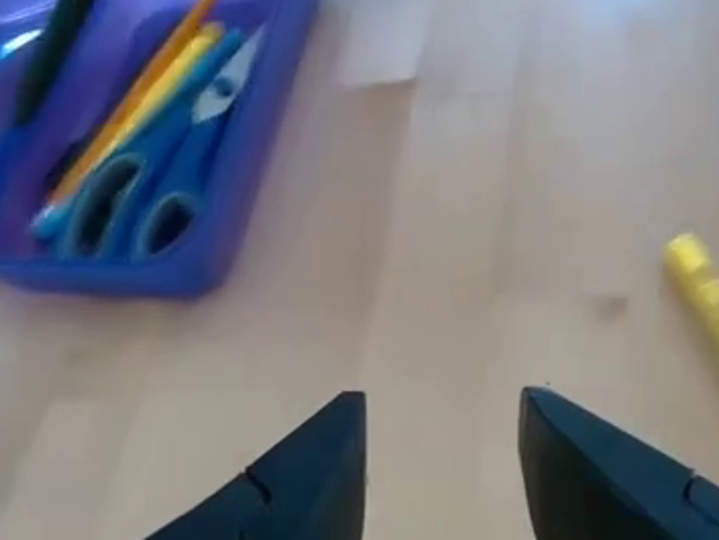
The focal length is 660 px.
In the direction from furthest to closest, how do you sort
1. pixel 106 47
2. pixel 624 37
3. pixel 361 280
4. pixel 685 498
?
1. pixel 106 47
2. pixel 624 37
3. pixel 361 280
4. pixel 685 498

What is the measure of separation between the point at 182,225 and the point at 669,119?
20.8 centimetres

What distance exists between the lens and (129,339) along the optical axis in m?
0.288

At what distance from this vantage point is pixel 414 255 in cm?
26.6

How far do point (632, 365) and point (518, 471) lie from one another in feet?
0.171

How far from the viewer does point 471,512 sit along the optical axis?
0.208 m

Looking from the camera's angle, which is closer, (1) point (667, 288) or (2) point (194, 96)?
(1) point (667, 288)

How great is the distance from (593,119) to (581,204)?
0.142 feet

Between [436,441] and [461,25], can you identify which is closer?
[436,441]

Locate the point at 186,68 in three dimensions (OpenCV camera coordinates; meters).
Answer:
(-0.090, -0.104, 0.347)

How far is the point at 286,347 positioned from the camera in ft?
0.860

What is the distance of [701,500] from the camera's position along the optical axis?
0.065 meters

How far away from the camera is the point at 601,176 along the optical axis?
260 mm

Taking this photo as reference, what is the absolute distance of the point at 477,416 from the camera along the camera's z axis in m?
0.224

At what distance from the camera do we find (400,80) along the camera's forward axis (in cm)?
32.1

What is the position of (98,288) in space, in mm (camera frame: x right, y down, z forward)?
(-114, 8, 288)

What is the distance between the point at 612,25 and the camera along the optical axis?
0.299m

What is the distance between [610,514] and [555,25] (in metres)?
0.285

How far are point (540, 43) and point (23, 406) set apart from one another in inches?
11.16

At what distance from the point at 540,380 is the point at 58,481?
193mm

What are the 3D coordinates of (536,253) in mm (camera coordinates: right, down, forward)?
(67, -6, 250)

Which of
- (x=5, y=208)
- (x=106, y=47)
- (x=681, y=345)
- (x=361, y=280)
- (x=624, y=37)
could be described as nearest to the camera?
(x=681, y=345)

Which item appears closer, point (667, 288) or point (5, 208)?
point (667, 288)
